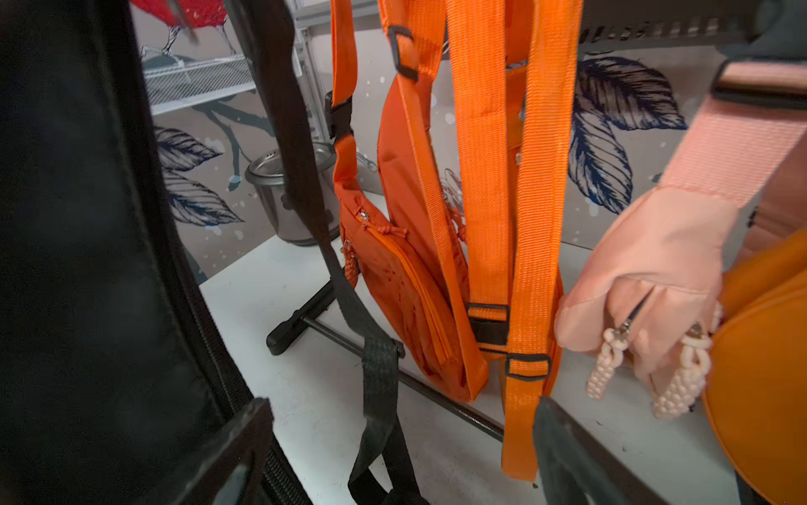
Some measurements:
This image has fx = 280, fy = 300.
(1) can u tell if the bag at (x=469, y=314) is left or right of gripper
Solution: right
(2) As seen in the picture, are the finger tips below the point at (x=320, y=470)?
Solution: no
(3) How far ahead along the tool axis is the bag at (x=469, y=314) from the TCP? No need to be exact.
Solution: 0.15m
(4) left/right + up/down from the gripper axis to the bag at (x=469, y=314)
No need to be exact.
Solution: 0.06m to the right, 0.08m down
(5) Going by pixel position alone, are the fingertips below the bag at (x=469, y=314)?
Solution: yes
